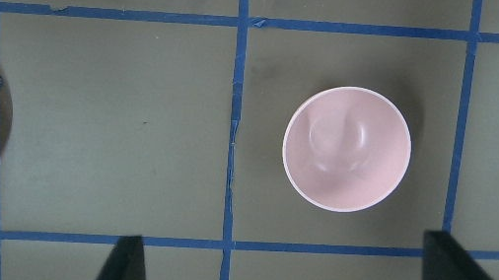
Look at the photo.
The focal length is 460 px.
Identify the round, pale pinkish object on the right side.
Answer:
It is a bowl.
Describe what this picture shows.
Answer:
A pale pinkish bowl sits on a grey-beige tiled surface with blue lines, with dark gripper tips at the bottom and part of a dark curved object at the left edge.
From the wrist camera view, how far is the point at <348, 148> from the fingertips? Roughly is fine. Don't use digits.
Answer:
Thirty-three centimetres.
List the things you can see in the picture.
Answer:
Pale pink bowl, tiled surface, dark gripper tips, dark curved object at the left edge
